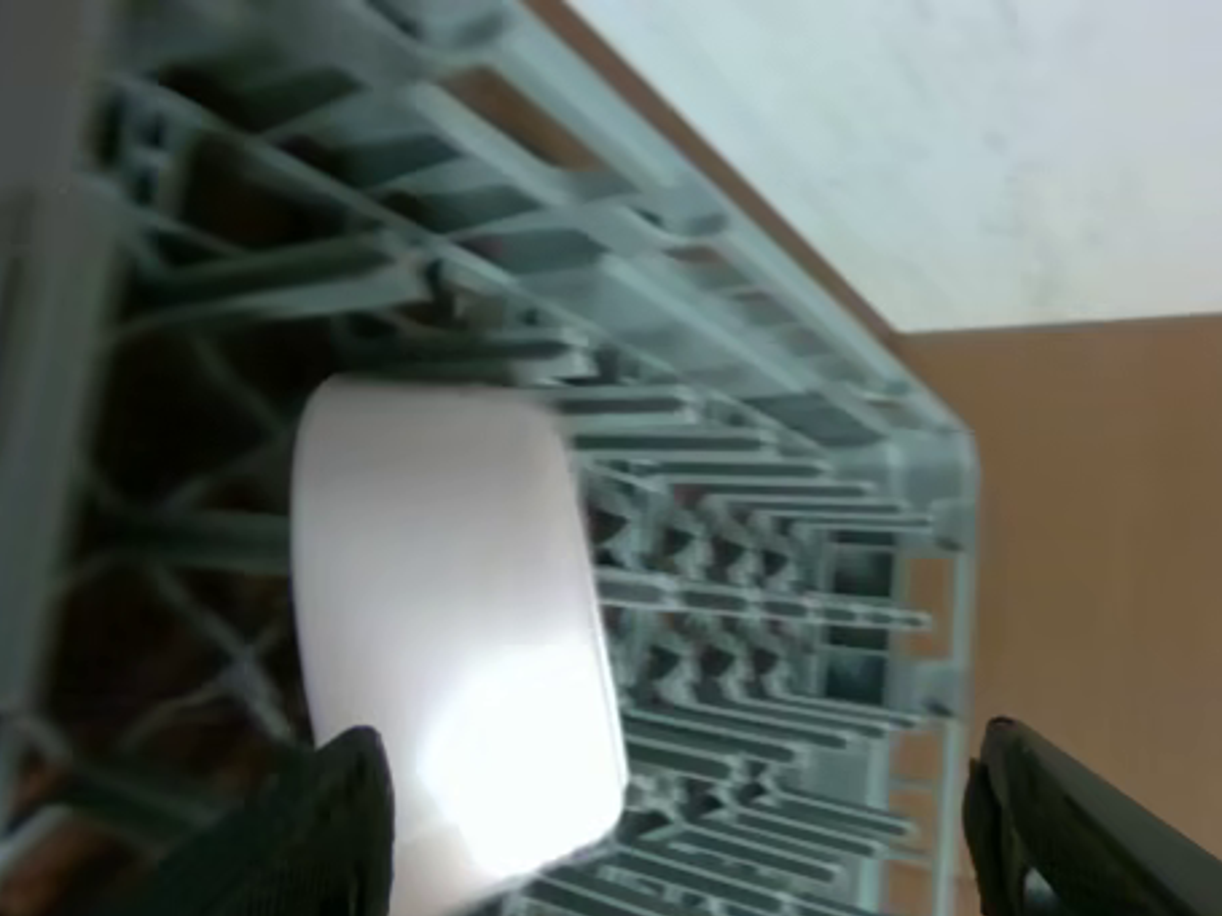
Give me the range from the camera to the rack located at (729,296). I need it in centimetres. Somewhere near 29.9 centimetres.
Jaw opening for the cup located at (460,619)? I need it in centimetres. I'd say 5.5 centimetres.
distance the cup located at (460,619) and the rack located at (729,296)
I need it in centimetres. About 18.1 centimetres apart.
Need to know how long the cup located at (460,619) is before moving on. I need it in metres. I'd say 0.101 metres.
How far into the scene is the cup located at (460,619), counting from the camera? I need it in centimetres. About 15.1 centimetres.
